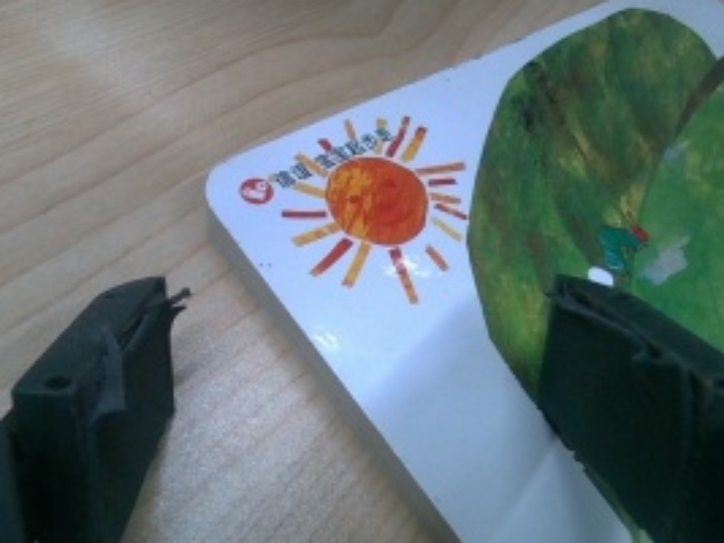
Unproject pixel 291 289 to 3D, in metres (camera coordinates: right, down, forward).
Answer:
(-0.013, 0.003, 0.110)

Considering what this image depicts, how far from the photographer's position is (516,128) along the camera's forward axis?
0.149 meters

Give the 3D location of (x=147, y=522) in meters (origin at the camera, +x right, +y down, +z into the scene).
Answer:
(-0.035, 0.041, 0.092)

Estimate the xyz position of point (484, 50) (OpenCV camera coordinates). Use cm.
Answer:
(3.6, -6.7, 18.5)

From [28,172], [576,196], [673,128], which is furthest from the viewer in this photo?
[673,128]

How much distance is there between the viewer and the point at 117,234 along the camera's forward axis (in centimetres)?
11.9

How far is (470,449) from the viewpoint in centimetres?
10.3

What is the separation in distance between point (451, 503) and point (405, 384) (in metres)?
0.021

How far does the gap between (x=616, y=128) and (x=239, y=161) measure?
97 millimetres

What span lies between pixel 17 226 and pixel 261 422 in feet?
0.211

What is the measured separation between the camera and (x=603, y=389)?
0.081m

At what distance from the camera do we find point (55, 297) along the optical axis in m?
0.108

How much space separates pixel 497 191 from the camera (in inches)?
5.36

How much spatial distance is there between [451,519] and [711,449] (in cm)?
4.3

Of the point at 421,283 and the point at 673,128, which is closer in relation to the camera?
the point at 421,283

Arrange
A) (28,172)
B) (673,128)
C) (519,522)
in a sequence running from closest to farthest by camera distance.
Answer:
(519,522), (28,172), (673,128)

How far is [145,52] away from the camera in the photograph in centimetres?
14.9

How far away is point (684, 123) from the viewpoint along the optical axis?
163 millimetres

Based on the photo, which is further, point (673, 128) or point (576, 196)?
point (673, 128)

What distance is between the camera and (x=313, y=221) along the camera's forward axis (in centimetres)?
12.0

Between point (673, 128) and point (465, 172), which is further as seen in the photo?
point (673, 128)

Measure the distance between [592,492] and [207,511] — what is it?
6.6cm
